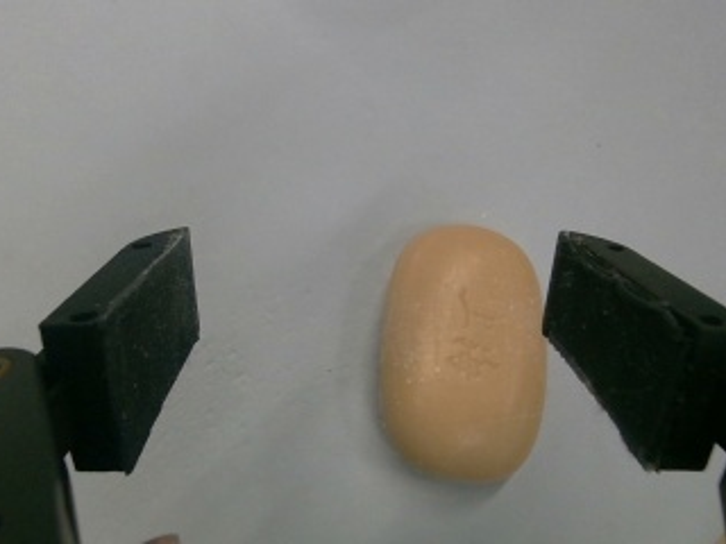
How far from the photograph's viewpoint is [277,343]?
0.615 ft

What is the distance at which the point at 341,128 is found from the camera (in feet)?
0.737

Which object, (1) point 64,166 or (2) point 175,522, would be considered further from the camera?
(1) point 64,166

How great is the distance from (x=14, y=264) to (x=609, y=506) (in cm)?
24.2

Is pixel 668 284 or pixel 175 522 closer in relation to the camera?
pixel 668 284

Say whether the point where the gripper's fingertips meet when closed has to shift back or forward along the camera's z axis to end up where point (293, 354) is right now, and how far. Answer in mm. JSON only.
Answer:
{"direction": "forward", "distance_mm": 79}

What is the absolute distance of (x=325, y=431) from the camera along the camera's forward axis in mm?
178

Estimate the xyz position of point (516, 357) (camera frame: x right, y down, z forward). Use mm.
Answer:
(51, 29, 169)

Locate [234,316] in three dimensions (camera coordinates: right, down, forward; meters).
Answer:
(-0.050, 0.017, 0.190)

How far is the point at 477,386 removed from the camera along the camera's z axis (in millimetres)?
164

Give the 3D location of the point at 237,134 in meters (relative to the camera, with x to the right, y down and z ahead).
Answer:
(-0.057, -0.062, 0.218)

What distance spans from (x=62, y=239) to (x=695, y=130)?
290mm

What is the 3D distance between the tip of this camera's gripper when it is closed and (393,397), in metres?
0.076

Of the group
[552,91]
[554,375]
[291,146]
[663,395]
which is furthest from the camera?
[552,91]

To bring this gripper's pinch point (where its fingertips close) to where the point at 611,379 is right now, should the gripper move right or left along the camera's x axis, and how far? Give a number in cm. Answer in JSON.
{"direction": "right", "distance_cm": 4.4}

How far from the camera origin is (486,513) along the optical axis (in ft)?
0.568

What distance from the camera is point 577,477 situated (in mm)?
181

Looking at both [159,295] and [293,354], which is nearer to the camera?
[159,295]

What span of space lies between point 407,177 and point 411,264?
0.051 m

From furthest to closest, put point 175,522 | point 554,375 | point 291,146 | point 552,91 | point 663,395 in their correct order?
point 552,91 → point 291,146 → point 554,375 → point 175,522 → point 663,395

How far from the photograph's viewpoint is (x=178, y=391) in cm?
17.8

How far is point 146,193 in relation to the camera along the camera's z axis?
204mm

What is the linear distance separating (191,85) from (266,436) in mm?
162

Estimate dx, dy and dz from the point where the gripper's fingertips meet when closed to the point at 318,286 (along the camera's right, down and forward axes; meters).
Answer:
(-0.018, 0.010, 0.089)

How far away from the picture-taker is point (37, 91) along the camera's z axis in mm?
217

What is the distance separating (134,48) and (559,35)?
0.693ft

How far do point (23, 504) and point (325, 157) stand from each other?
7.33 inches
